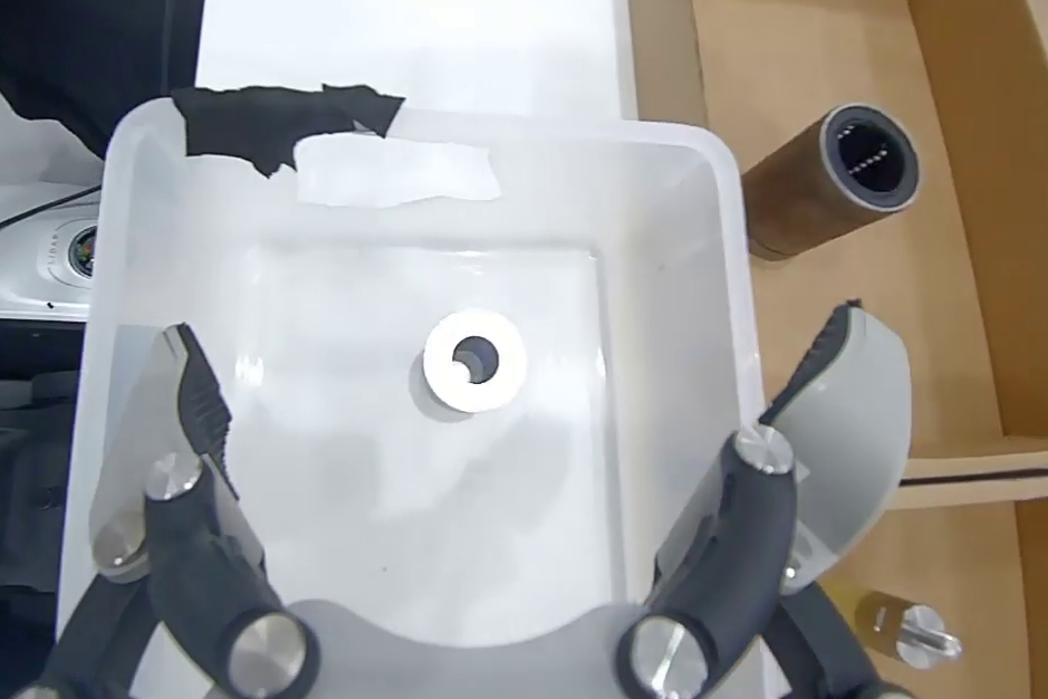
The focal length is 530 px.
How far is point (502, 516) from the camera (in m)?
0.232
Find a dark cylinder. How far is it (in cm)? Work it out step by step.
Position in the image: (849, 171)
Endpoints: (803, 130), (846, 232)
Size in pixels = √((846 - 803)² + (232 - 130)²) = 111 px
Real size ≈ 4.8 cm
Distance from the camera = focal length · real size / size in pixels = 530 · 4.8 / 111 = 22.9 cm
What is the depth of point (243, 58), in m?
0.266
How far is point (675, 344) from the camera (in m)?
0.200
